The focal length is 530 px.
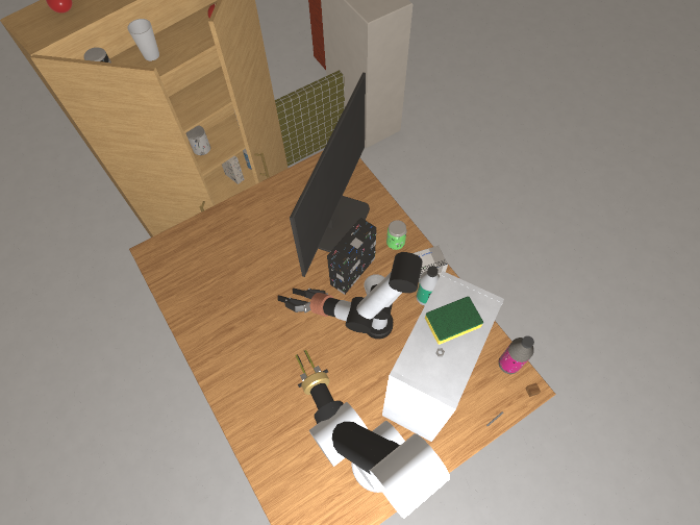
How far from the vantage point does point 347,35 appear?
7.912 ft

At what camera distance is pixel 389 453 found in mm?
1065

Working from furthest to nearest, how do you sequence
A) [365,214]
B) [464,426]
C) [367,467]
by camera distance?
[365,214]
[464,426]
[367,467]

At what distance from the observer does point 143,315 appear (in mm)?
2461

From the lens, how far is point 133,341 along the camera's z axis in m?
2.402

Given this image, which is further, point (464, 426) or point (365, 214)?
point (365, 214)

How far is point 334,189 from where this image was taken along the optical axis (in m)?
1.577

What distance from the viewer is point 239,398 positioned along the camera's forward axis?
1.500 meters

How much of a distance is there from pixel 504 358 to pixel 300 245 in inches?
25.66

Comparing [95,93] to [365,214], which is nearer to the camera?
[95,93]

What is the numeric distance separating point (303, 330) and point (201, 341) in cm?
30.7

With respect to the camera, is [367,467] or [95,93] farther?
[95,93]

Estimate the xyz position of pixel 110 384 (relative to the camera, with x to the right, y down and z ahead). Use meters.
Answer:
(-1.046, 0.536, 2.310)

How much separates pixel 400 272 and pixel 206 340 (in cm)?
69.3

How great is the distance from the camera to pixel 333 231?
1.740 meters

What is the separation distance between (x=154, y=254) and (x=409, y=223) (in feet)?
2.779

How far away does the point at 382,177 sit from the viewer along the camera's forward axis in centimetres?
280.5

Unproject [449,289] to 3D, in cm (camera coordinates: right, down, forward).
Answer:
(22.8, 6.1, 119.8)

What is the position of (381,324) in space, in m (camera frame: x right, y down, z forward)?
(0.092, 0.179, 1.518)

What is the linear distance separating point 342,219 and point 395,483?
3.167ft

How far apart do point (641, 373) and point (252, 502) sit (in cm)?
173.8

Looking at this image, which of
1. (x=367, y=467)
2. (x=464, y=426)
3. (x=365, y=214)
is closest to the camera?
(x=367, y=467)

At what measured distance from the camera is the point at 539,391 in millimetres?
1467
